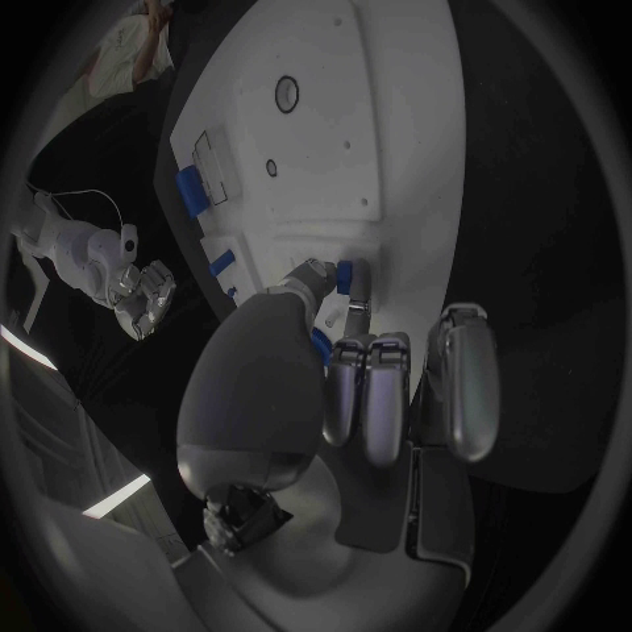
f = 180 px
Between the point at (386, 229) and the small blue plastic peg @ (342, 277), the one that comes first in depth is the point at (386, 229).
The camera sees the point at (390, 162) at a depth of 8.7 cm.
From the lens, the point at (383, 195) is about 10.1 cm away.
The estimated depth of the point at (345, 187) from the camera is 10.4 cm.
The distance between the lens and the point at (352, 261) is 13.5 cm.
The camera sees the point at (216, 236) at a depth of 24.4 cm.
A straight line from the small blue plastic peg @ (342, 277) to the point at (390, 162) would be 7.3 cm long.
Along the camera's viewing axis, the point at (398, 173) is 8.8 cm out.
